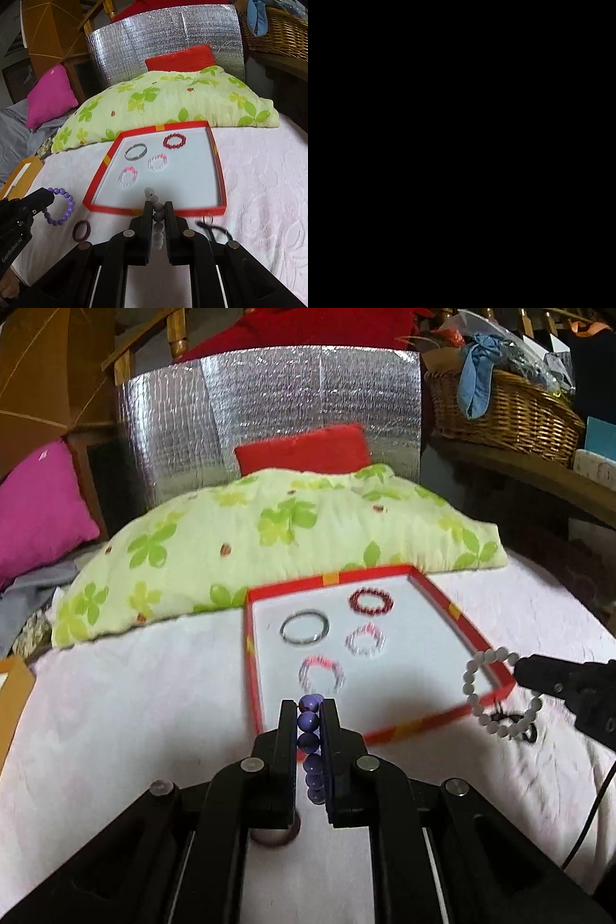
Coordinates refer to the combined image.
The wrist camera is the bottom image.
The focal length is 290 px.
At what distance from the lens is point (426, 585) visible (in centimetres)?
41.8

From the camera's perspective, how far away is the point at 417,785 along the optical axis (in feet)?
0.218

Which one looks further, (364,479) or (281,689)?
(364,479)

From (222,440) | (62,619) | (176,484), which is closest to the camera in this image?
(62,619)

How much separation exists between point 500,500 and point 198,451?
1.129 meters

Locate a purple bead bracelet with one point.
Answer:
(311, 747)

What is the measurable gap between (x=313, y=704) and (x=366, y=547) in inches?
14.21

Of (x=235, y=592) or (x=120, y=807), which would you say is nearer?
(x=120, y=807)

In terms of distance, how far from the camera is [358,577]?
449 mm

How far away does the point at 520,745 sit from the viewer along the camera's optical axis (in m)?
0.211

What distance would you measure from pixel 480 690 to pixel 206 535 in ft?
1.428

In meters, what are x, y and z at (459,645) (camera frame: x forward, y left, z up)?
(0.332, -0.191, -0.035)

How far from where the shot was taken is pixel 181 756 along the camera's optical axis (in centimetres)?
24.2

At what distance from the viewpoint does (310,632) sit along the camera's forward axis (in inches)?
14.53

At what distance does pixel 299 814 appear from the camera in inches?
7.70

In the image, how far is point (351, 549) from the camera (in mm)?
439

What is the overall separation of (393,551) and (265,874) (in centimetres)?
45.4

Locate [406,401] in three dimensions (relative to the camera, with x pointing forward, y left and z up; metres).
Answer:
(0.744, -0.331, 0.725)
